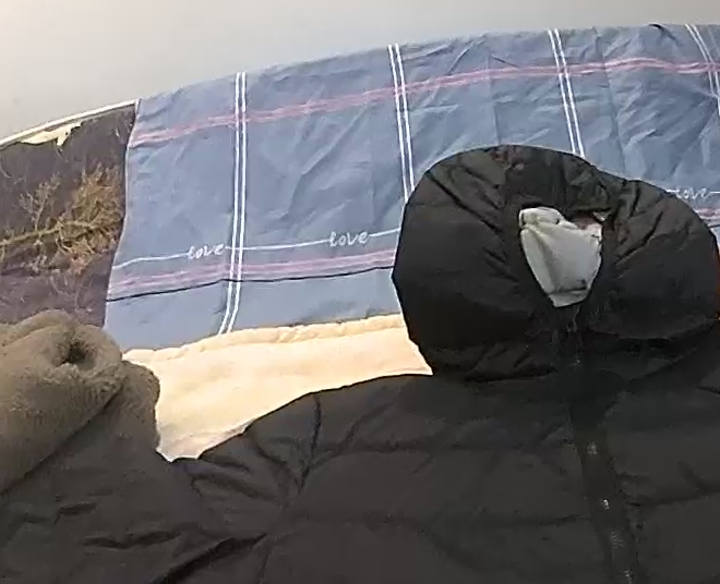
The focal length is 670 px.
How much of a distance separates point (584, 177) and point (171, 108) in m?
1.001

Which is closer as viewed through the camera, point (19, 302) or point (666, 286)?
point (666, 286)

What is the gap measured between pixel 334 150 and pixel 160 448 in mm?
792

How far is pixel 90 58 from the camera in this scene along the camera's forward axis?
1439 mm

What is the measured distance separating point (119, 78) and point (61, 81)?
16.1 centimetres

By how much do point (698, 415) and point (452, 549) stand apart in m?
0.181

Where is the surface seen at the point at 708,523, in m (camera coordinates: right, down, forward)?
(0.173, 0.111, 0.288)

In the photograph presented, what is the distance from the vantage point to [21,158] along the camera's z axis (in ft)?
4.416

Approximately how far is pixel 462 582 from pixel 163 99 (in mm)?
1245

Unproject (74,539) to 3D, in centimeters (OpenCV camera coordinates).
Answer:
(-17.4, 14.1, 35.8)

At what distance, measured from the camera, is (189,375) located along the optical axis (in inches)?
32.85

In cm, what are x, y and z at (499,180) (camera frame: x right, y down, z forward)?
(9.8, -8.2, 47.5)

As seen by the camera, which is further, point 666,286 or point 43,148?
point 43,148

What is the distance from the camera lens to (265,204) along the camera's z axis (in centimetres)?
120.3

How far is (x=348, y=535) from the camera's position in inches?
13.05

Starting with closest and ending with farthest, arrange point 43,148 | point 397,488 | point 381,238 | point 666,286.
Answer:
point 397,488, point 666,286, point 381,238, point 43,148

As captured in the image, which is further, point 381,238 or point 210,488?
point 381,238

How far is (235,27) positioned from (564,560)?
136.8 cm

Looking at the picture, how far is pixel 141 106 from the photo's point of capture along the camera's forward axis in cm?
132.0

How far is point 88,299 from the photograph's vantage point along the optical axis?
1186 mm

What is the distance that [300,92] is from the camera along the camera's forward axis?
4.152ft

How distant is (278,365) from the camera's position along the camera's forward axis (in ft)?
2.687

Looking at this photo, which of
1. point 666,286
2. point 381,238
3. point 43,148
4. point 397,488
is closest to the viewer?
point 397,488
